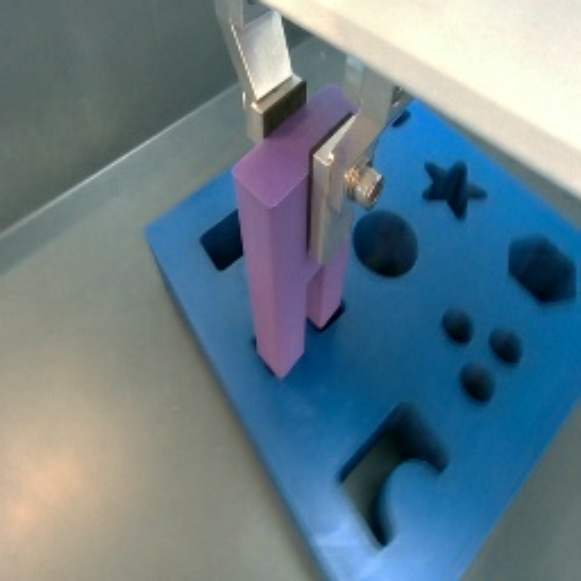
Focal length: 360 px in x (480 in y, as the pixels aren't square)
Operator: Which is closer to the camera if you compare the spot at pixel (371, 316) and the spot at pixel (55, 389)?
Robot: the spot at pixel (371, 316)
Operator: How distant is the spot at pixel (35, 107) from the spot at pixel (112, 357) (millimetres)?
Robot: 175 millimeters
Operator: From the camera's viewpoint, is the spot at pixel (203, 57) closer in than the spot at pixel (35, 107)?
Robot: nope
Operator: Not the pixel distance, the real one: how far is the spot at pixel (203, 57) from the spot at pixel (55, 389) (millimetres)?
Robot: 269 millimeters
